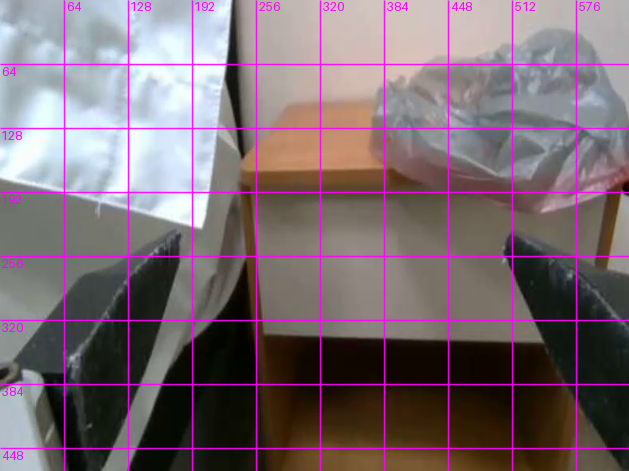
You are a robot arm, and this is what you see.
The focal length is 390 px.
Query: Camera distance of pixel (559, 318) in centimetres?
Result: around 9.9 cm
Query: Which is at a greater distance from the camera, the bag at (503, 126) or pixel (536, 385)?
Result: pixel (536, 385)
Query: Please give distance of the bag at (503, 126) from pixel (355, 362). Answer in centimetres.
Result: around 49.7 cm
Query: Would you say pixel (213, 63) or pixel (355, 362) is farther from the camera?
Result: pixel (355, 362)
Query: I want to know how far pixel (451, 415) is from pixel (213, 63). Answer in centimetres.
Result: around 61.3 cm
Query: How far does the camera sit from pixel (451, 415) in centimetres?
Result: around 64.4 cm
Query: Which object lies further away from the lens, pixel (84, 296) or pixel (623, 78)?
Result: pixel (623, 78)
